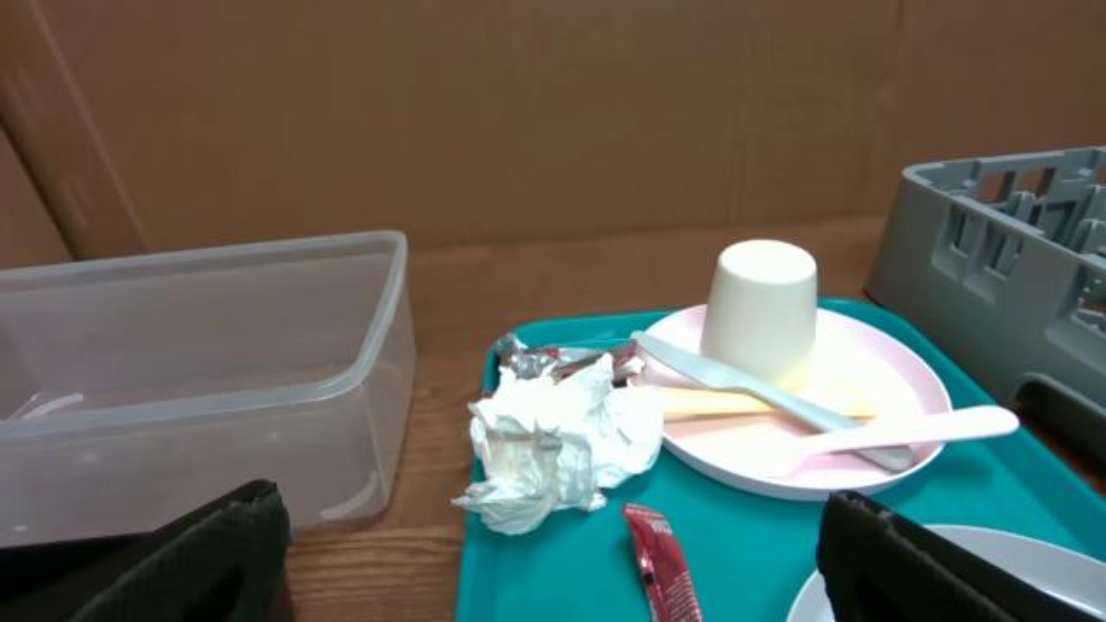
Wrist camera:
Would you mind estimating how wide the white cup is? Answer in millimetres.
About 63mm.
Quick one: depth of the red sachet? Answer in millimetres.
About 246mm.
